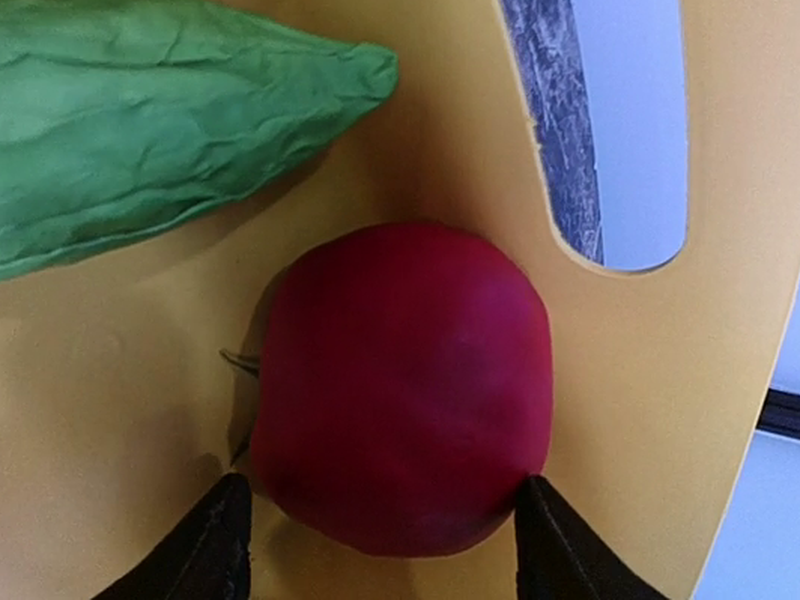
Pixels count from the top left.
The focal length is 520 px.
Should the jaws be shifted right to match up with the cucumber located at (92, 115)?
No
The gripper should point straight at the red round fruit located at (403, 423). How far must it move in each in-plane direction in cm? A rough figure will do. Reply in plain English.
The gripper is lined up with the red round fruit located at (403, 423) once it moves 0 centimetres to the right and 2 centimetres up.
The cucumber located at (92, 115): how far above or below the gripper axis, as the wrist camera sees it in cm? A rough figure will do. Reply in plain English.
Measured in the wrist cam image, the cucumber located at (92, 115)'s vertical distance from the end effector's aim line is 8 centimetres up.
